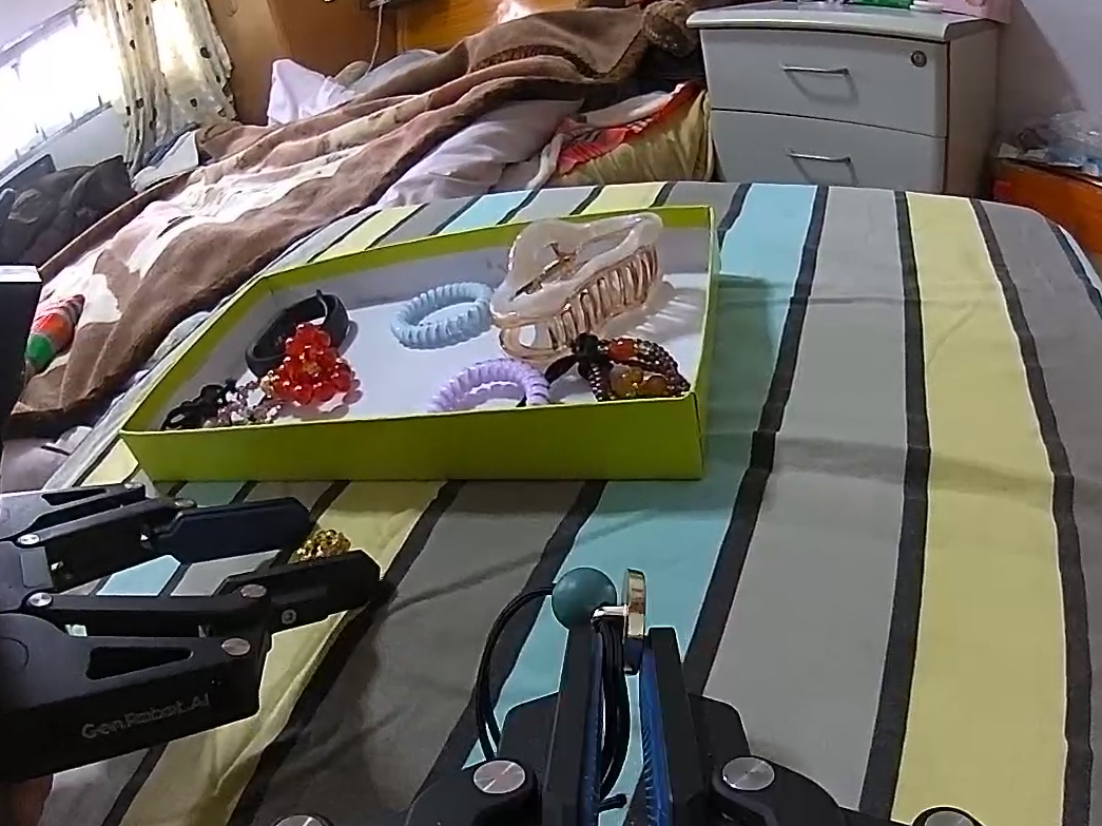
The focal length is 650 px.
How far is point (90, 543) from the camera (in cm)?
15.2
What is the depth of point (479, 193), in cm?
74.6
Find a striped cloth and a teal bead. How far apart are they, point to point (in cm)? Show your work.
Striped cloth: pixel (944, 561), depth ≈ 17.0 cm
Teal bead: pixel (580, 590), depth ≈ 12.6 cm
Offset in the image plane ≈ 10.2 cm
Depth offset = 17.0 − 12.6 = 4.4 cm
Straight-line distance = √(offset in the image plane² + depth offset²) = √(10.2² + 4.4²) = 11.1 cm
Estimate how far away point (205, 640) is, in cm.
12.6
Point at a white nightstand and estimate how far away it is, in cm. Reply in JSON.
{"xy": [820, 95], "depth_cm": 77.8}
